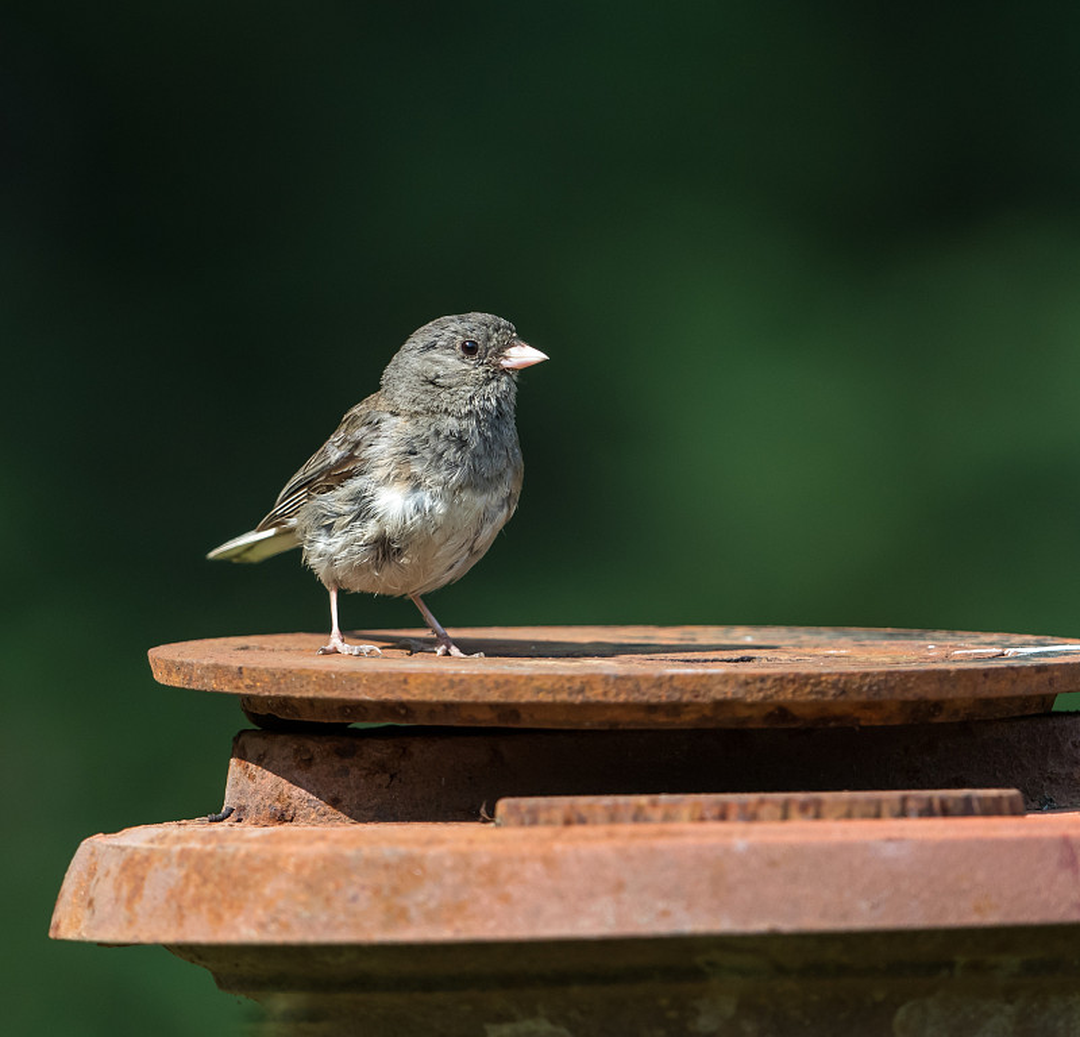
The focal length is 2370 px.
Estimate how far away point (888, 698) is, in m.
0.44
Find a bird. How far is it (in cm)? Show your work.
Location: (409, 475)
Edges: (320, 654), (515, 330)
Apparent size = sqrt((515 - 320)**2 + (654 - 330)**2) = 378 px
Physical size ~ 10.6 cm
Depth = focal length * physical size / apparent size = 2370 * 10.6 / 378 = 66.5 cm
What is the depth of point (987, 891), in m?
0.41
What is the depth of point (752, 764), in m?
0.46
